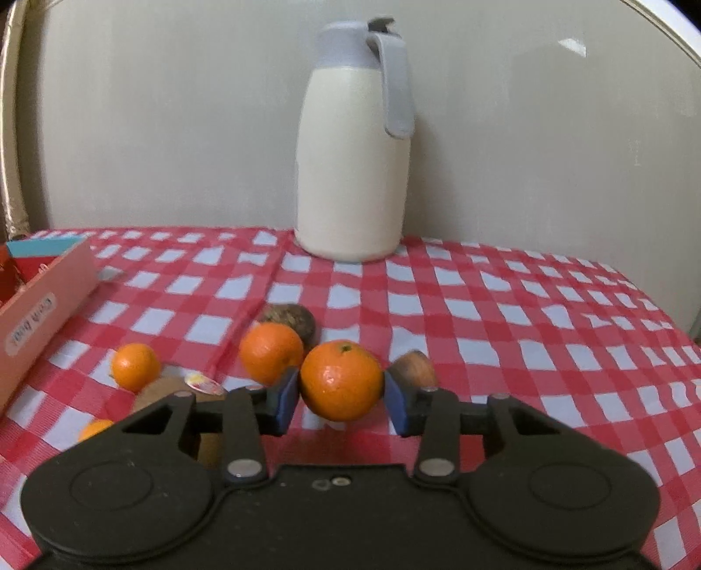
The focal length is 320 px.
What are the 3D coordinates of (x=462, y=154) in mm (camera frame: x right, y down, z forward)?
(169, -202, 408)

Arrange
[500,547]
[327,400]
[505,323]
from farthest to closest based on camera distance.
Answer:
[505,323]
[327,400]
[500,547]

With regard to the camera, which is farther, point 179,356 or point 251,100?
point 251,100

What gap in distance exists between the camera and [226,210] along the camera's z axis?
47.3cm

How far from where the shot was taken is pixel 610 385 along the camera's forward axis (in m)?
0.20

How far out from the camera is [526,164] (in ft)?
1.32

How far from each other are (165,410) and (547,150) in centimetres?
53.8

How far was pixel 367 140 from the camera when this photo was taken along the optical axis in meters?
0.29

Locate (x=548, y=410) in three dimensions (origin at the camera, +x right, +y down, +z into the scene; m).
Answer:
(0.141, 0.077, 0.182)

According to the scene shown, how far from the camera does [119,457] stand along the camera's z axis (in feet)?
0.17

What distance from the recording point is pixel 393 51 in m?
0.22

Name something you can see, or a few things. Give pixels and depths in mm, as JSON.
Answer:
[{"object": "tabletop", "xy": [525, 315], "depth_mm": 285}, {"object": "tangerine", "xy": [341, 379], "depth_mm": 121}]

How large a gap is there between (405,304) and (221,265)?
7.76 inches

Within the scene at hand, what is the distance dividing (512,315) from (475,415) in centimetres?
23.4

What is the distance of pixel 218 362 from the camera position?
0.698ft

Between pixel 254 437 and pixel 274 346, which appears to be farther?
pixel 274 346

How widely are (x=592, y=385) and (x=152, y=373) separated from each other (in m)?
0.32

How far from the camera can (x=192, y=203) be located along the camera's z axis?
0.47 meters
